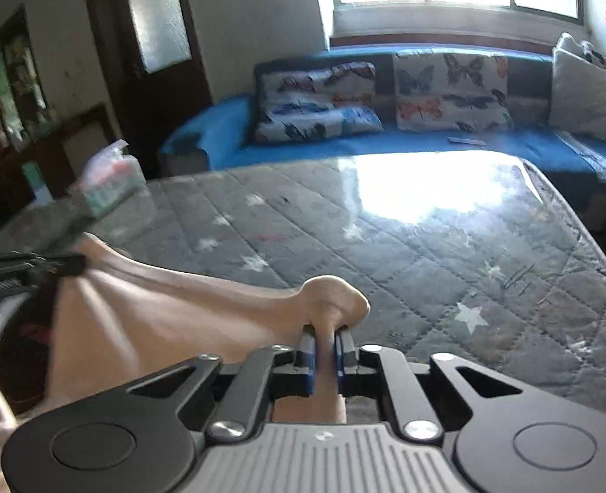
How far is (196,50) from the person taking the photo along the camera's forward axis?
1.74 m

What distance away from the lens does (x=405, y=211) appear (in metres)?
0.34

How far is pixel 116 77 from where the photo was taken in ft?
6.53

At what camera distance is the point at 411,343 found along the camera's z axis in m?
0.21

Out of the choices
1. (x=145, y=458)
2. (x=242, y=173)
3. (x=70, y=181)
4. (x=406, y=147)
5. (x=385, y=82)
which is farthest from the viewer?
(x=70, y=181)

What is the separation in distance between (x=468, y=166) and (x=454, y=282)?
8.80 inches

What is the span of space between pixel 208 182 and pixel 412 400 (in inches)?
18.98

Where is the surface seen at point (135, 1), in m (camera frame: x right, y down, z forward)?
(-1.328, -1.886, 1.779)

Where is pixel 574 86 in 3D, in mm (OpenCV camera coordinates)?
(1423, -873, 1154)

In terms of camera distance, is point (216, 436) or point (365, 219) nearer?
point (216, 436)

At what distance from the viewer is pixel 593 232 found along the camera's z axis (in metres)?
1.05

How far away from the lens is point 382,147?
130.4 cm

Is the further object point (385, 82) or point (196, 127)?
point (385, 82)

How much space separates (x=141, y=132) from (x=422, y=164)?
2530 mm

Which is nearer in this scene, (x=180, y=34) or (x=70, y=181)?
(x=180, y=34)

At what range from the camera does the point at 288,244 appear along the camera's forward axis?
0.33 metres

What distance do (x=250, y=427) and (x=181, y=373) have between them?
0.115ft

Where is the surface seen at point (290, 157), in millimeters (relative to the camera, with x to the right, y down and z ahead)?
(-52, -366, 1337)

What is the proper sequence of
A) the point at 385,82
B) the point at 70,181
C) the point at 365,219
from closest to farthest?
the point at 365,219 < the point at 385,82 < the point at 70,181

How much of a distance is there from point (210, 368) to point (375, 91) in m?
1.73

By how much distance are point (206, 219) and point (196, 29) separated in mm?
1894

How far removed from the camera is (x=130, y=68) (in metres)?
2.08

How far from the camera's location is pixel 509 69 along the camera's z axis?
1.29 meters
